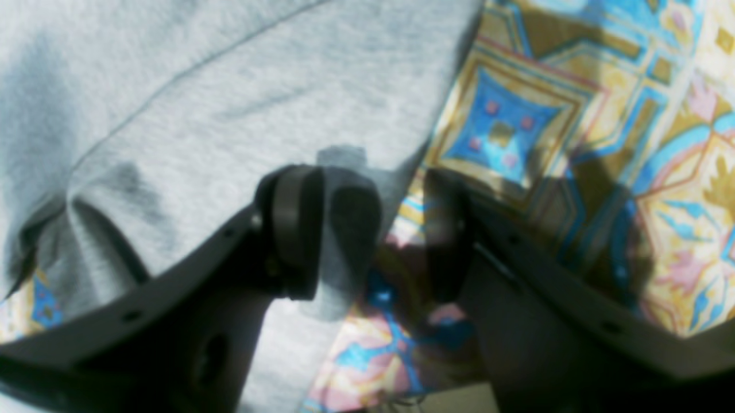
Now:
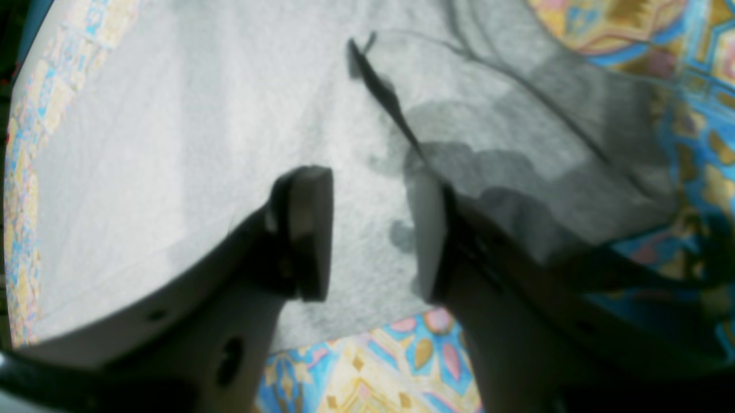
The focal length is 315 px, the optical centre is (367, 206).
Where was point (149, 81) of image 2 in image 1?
out of view
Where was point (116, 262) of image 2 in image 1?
out of view
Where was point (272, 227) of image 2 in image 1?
on the gripper
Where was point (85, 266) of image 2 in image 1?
out of view
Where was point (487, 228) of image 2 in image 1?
on the gripper
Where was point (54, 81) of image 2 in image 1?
out of view
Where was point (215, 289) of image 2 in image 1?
on the gripper
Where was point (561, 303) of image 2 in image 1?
on the gripper
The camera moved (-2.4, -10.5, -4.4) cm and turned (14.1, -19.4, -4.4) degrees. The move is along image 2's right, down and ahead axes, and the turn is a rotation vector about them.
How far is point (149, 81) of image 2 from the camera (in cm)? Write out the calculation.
In image 1: out of view, so can't triangulate
Estimated depth ≈ 35.5 cm
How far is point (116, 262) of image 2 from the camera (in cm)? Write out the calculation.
In image 1: out of view, so can't triangulate
Estimated depth ≈ 35.7 cm
